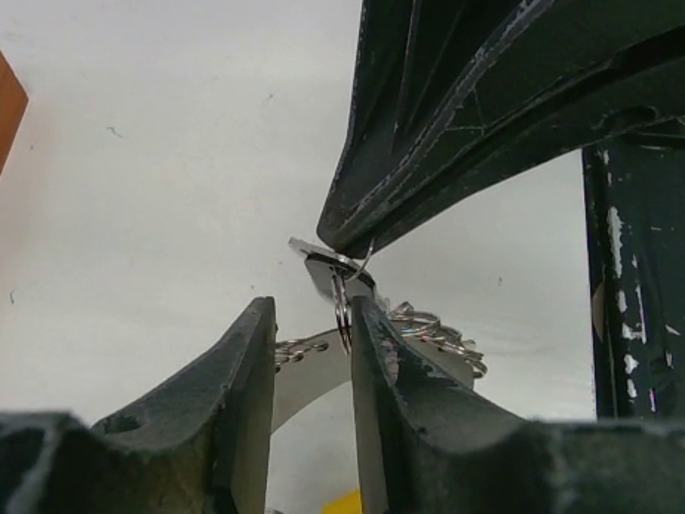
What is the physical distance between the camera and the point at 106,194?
0.36 m

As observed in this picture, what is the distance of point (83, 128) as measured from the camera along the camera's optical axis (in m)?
0.40

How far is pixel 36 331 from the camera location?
0.991 ft

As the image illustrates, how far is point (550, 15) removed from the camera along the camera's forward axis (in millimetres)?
88

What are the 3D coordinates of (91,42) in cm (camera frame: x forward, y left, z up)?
(46.0, 20.7, 17.7)

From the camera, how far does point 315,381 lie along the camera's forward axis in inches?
7.18

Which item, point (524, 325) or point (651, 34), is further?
point (524, 325)

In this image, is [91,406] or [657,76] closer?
[657,76]

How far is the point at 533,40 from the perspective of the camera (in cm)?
9.3

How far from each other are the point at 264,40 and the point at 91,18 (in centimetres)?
16.5

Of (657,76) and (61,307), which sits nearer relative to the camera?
(657,76)

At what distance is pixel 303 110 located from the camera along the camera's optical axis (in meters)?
0.39

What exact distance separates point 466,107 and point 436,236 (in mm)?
215

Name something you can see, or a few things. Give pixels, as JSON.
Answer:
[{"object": "keyring", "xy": [424, 320]}]

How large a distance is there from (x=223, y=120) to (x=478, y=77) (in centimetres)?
31.2

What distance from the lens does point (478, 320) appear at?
28.9cm

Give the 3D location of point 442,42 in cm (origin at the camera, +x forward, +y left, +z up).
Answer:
(12.9, -2.2, 4.8)

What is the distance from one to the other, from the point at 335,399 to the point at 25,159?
0.27 m
